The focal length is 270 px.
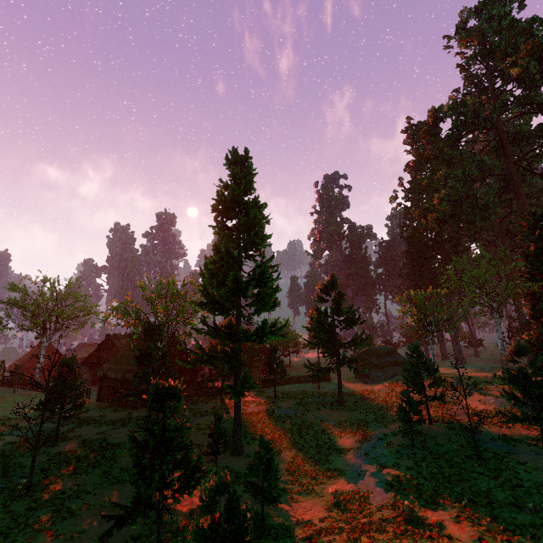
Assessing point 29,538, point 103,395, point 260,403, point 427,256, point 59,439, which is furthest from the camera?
point 427,256

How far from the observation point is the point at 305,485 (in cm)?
1608

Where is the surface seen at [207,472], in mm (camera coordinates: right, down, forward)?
(-2503, 7841, 10609)

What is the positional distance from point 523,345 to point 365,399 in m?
17.1

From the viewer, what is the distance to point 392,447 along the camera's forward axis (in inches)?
719

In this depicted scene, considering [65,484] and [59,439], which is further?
[59,439]

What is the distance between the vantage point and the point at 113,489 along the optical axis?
48.9 feet

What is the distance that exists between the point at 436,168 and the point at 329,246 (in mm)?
38545

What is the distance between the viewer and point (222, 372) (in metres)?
29.0

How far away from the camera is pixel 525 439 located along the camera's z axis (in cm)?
1762

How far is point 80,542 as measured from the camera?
10.8m

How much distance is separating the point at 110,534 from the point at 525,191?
57.7m

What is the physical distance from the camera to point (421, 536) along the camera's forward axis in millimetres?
10070

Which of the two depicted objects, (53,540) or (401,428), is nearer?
(53,540)

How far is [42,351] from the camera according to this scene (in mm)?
39375

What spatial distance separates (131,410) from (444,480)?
28.0 m

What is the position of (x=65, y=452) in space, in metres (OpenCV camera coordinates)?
(-13.84, 12.19, 18.27)

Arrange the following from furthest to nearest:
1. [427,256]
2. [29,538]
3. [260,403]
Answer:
[427,256], [260,403], [29,538]

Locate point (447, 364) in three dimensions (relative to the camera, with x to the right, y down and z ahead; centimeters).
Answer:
(2843, 1500, 4384)

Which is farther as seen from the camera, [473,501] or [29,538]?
[473,501]

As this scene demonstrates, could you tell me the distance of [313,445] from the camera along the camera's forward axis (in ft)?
70.1

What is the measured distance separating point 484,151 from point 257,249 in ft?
146

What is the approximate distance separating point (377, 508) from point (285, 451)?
30.6 ft
